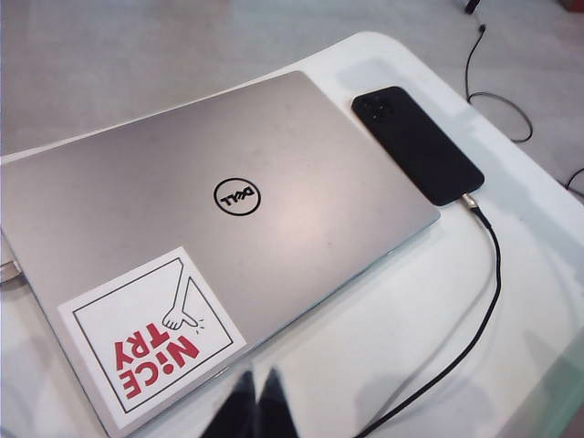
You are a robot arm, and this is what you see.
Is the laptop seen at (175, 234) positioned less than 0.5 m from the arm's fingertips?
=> yes
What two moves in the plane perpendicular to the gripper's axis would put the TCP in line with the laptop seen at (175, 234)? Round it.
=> 0.09 m left, 0.09 m down
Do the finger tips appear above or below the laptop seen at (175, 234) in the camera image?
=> below
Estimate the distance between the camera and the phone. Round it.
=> 0.45 m
